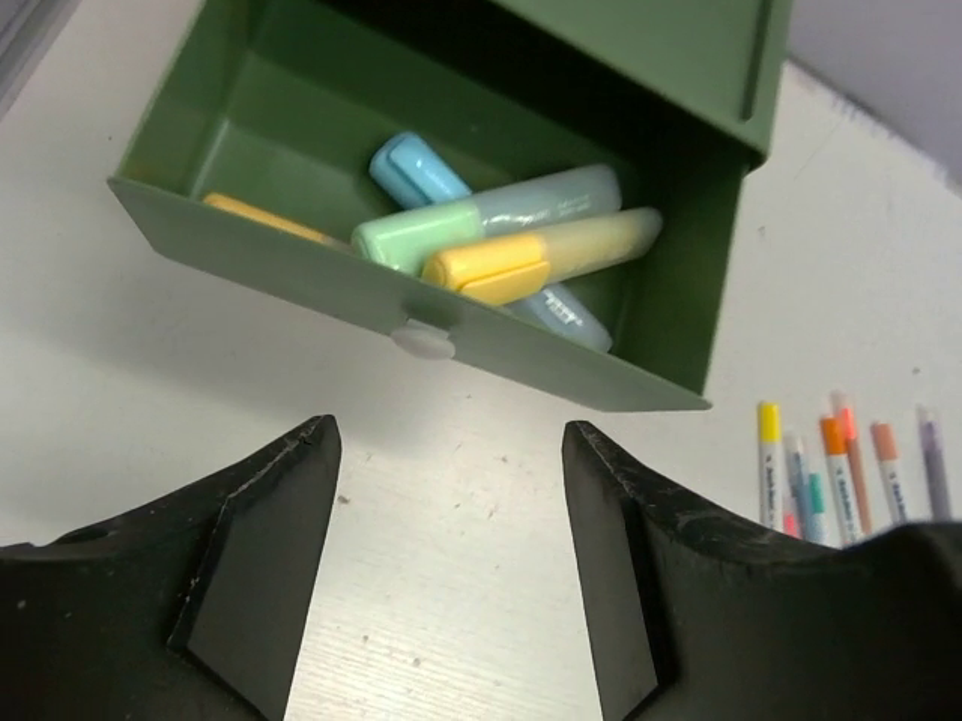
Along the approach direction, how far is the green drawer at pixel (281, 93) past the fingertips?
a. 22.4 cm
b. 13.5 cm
b.
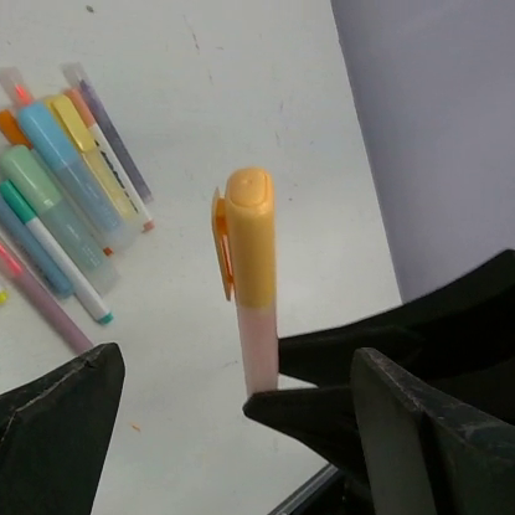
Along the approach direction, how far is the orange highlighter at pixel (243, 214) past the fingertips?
2.1 cm.
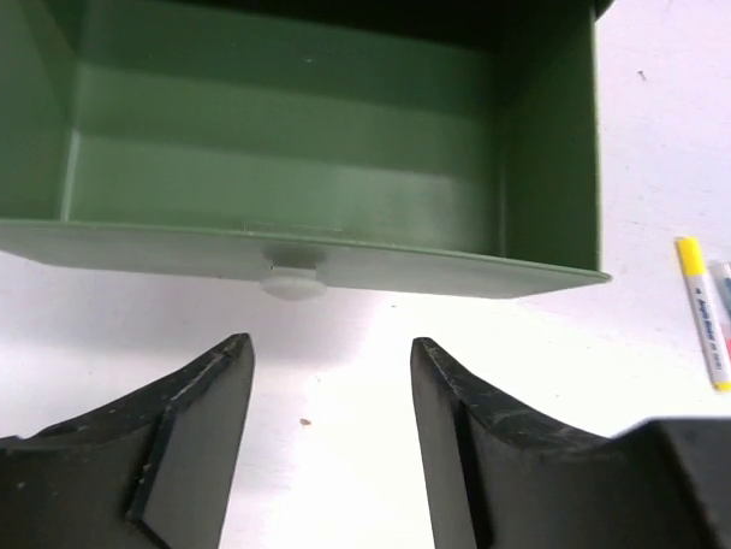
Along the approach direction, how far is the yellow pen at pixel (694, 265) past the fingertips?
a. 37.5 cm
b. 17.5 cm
b.
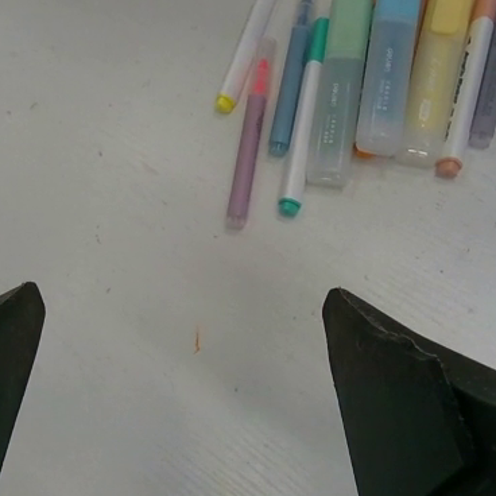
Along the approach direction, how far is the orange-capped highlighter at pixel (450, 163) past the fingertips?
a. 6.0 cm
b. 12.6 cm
b.
